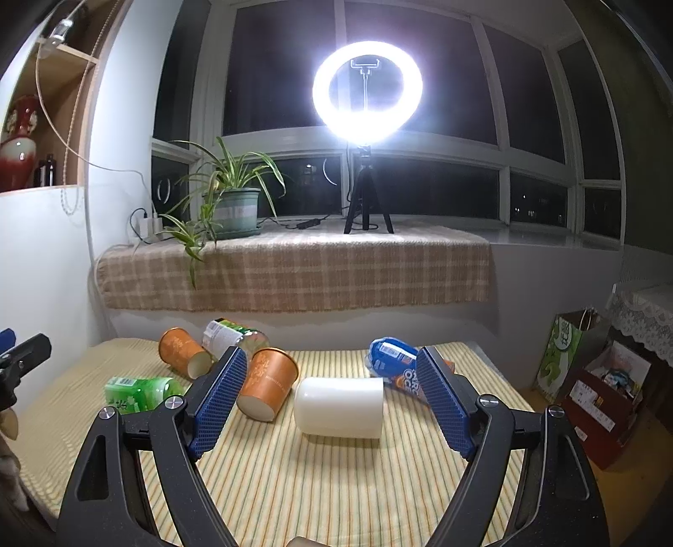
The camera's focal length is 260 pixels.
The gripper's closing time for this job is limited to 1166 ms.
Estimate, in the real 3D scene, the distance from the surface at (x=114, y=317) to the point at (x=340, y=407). approximately 0.63 m
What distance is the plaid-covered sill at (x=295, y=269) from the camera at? approximately 0.47 m
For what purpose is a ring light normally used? Illuminating a subject
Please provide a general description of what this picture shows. Two black gripper fingers with blue textured pads extend over a striped cloth scattered with cups, containers and a blue package, in front of a window ledge holding a potted plant and a lit ring light.
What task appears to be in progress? Picking up scattered items
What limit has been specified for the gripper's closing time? The gripper's closing time is limited to 1166 ms.
